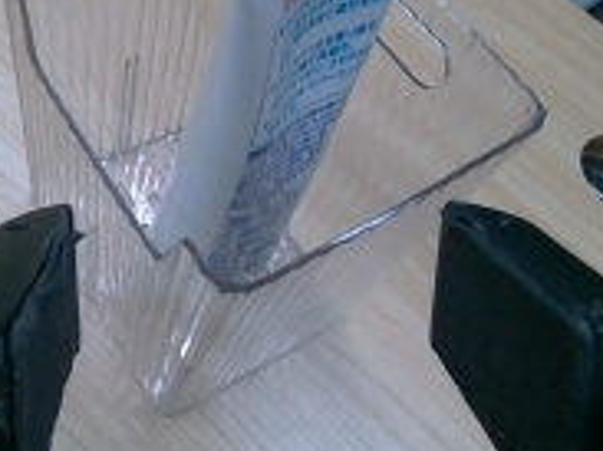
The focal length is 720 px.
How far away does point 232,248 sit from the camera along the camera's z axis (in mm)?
190

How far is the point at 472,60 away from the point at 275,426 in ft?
0.425

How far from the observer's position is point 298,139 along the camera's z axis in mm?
171

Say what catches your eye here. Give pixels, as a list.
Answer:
- clear ribbed plastic bin (163, 139)

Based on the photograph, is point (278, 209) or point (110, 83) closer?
point (278, 209)

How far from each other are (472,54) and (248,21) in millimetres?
76

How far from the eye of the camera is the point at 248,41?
129mm

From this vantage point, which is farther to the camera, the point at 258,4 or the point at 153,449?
the point at 153,449

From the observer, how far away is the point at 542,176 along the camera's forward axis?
0.333 m

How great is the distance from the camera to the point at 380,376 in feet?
0.846

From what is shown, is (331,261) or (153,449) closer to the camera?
(331,261)

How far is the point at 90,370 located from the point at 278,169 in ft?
0.334

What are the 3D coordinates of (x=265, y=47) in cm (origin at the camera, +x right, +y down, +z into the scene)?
(-0.7, -3.3, 13.2)

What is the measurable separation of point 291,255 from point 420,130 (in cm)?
7.7

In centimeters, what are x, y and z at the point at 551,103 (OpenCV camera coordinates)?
(11.7, -5.9, 36.0)

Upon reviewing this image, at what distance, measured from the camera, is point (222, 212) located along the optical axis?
171mm

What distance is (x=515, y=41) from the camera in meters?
0.379

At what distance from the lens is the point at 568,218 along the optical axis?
0.324m
